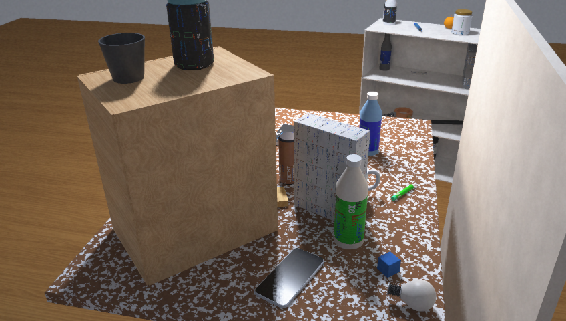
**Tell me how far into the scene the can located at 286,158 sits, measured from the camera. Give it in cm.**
127.1

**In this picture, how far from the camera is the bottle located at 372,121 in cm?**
138.7

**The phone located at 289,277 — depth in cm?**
100.0

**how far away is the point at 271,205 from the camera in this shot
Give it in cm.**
110.2

